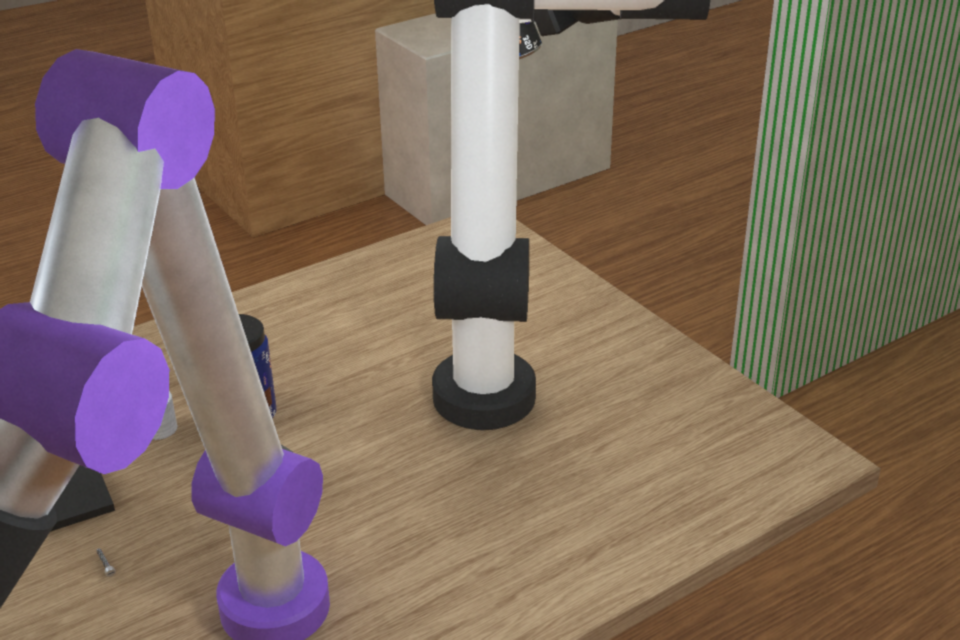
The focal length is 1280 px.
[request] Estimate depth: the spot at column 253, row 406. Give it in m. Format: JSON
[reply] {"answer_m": 1.014}
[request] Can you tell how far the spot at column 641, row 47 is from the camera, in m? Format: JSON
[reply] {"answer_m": 4.021}
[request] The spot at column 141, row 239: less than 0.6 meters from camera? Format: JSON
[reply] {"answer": false}
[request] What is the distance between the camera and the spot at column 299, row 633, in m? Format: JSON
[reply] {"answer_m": 1.152}
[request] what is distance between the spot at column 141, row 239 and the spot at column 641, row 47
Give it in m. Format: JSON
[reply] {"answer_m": 3.423}
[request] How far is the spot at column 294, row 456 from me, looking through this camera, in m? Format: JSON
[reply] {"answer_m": 1.093}
